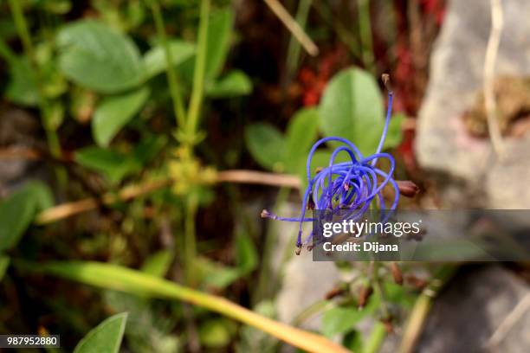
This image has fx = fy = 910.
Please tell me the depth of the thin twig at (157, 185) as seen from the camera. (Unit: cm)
~42.9 cm

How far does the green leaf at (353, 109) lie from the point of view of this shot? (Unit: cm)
~36.8 cm

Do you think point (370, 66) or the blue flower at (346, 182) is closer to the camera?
the blue flower at (346, 182)

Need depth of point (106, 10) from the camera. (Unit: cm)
~45.9 cm

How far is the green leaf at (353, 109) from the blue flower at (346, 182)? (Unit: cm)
~8.1 cm

